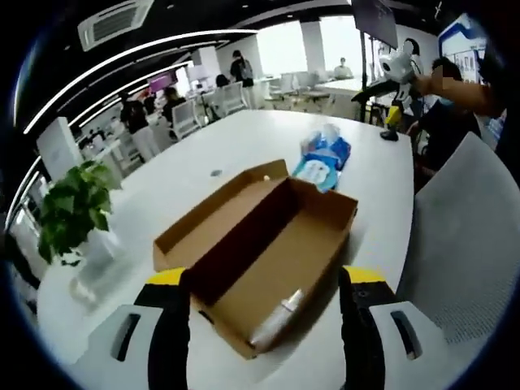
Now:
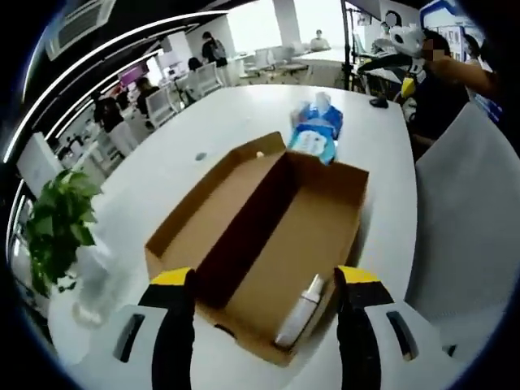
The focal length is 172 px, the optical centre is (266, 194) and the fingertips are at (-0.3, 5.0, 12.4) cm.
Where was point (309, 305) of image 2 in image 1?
[287, 314]
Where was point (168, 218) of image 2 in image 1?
[177, 223]
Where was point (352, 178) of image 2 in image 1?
[342, 205]
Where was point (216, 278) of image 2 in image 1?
[210, 277]
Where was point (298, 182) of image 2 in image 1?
[300, 206]
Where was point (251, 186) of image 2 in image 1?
[253, 204]
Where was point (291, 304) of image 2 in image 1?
[271, 311]
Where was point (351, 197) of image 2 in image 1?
[340, 223]
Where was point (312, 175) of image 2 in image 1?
[310, 201]
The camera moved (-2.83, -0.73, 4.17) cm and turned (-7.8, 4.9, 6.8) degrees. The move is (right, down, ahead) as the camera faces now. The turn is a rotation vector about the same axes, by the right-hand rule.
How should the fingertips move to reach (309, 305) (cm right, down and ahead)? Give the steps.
Match in image 1: (287, 314)
Lens distortion: too large to triangulate
Estimated depth ≈ 19.2 cm
Right of the camera ≈ 5.9 cm
Down from the camera ≈ 15.2 cm
From the fingertips = (right, down, depth) − fingertips = (5.9, 15.2, 19.2) − (-0.3, 5.0, 12.4) = (6.2, 10.2, 6.8) cm
Between the fingers? no
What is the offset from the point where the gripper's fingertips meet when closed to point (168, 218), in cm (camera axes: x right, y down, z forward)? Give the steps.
Match in image 1: (177, 223)
Lens distortion: too large to triangulate
Estimated depth ≈ 30.1 cm
Right of the camera ≈ -19.4 cm
Down from the camera ≈ 4.8 cm
From the fingertips = (right, down, depth) − fingertips = (-19.4, 4.8, 30.1) − (-0.3, 5.0, 12.4) = (-19.1, -0.2, 17.7) cm
Between the fingers? no
